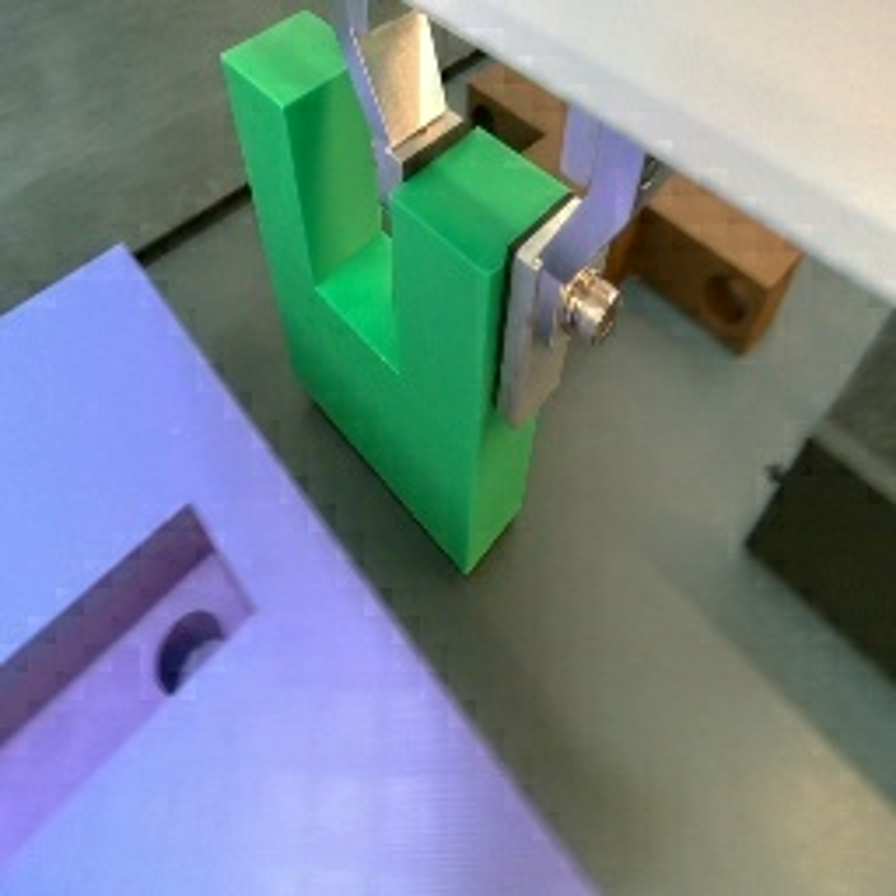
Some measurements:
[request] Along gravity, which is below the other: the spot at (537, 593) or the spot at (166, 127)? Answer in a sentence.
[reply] Of the spot at (537, 593) and the spot at (166, 127), the spot at (537, 593) is lower.
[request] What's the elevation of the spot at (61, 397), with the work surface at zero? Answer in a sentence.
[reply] Relative to the work surface, the height of the spot at (61, 397) is 2.1 inches.
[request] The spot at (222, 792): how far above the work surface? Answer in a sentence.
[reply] The spot at (222, 792) is 2.1 inches above the work surface.
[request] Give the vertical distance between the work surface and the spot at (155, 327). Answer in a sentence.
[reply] Measured up from the work surface, the spot at (155, 327) is at 2.1 inches.
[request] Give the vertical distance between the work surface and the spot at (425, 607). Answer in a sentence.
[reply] Measured up from the work surface, the spot at (425, 607) is at 0.0 inches.
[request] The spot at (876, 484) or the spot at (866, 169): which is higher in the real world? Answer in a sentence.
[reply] Of the spot at (876, 484) and the spot at (866, 169), the spot at (866, 169) is higher.
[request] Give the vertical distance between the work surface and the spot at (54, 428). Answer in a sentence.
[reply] The spot at (54, 428) is 2.1 inches above the work surface.
